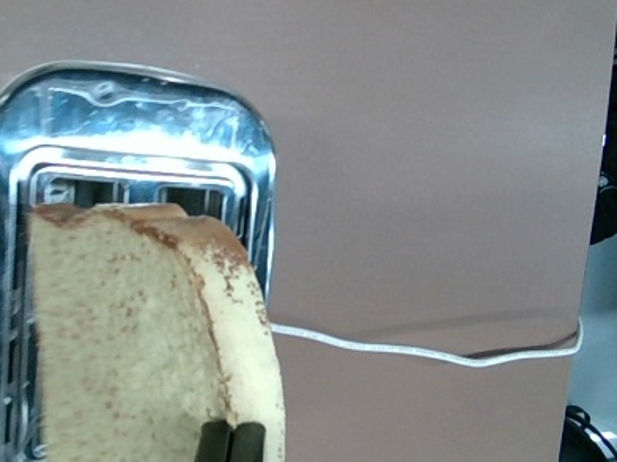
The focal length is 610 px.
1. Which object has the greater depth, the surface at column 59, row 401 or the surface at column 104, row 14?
The surface at column 104, row 14, it's more distant.
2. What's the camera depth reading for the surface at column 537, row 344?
Somewhere near 710 millimeters.
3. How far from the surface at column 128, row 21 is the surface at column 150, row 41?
Around 22 millimeters, point to point.
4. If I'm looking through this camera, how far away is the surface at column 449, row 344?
The camera is 648 millimeters from the surface at column 449, row 344.
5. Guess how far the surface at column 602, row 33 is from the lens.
About 691 millimeters from the camera.
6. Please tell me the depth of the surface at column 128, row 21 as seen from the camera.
The depth is 454 millimeters.
